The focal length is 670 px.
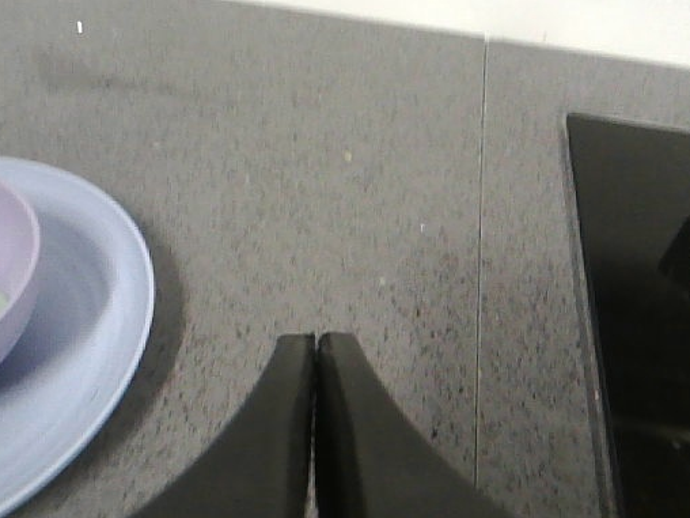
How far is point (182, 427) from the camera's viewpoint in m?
0.308

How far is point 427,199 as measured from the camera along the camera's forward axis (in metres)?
0.428

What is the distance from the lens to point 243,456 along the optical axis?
0.080 metres

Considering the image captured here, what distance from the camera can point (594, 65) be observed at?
55.9cm

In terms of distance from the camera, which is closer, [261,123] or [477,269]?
[477,269]

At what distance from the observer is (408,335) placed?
353 mm

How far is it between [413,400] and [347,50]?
325 mm

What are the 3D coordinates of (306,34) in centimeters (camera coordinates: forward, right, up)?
(56.0, -3.2, 18.9)

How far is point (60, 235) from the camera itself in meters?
0.365

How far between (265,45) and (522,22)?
216 mm

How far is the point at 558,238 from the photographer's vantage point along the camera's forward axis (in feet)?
1.353

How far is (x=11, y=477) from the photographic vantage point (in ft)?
0.894

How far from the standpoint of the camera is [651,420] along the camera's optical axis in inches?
12.92

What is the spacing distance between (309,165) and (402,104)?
103 millimetres

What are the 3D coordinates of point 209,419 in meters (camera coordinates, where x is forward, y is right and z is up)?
(0.311, -0.061, -0.072)

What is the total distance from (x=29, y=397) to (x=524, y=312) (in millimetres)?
248

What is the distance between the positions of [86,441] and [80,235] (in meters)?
0.131

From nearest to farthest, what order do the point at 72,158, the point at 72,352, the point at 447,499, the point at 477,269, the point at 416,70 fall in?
the point at 447,499 → the point at 72,352 → the point at 477,269 → the point at 72,158 → the point at 416,70

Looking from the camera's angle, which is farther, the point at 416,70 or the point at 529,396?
the point at 416,70

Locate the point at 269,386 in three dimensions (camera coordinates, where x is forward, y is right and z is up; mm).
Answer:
(98, -11, -18)

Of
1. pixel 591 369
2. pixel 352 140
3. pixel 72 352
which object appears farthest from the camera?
pixel 352 140

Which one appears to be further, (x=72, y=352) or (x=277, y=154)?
(x=277, y=154)

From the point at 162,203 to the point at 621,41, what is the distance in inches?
15.84
